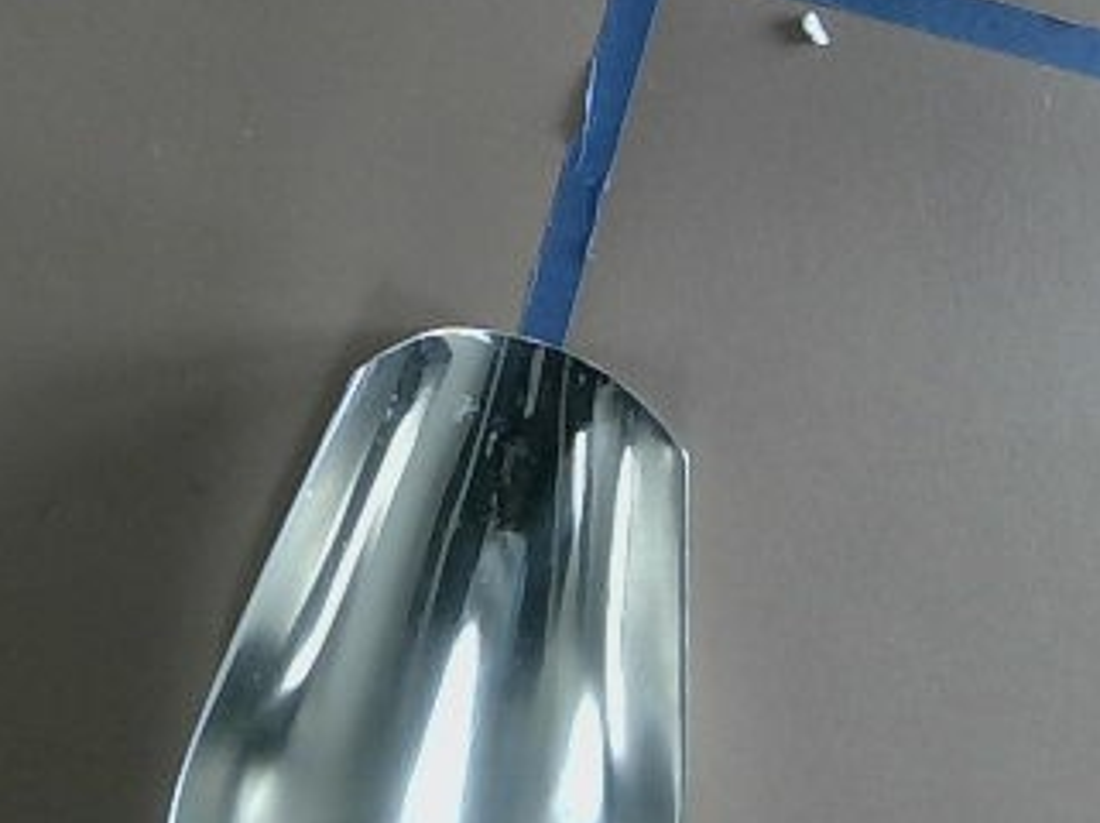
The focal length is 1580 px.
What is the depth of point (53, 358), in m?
0.34
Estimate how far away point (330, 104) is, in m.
0.34
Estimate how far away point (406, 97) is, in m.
0.34
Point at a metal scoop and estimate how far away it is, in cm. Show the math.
Position in the image: (426, 800)
Edge pixels: (211, 698), (680, 711)
Size in the image = √((680 - 211)² + (711 - 698)²) = 469 px
Real size ≈ 9.6 cm
Distance = focal length × real size / size in the image = 1580 × 9.6 / 469 = 32.3 cm
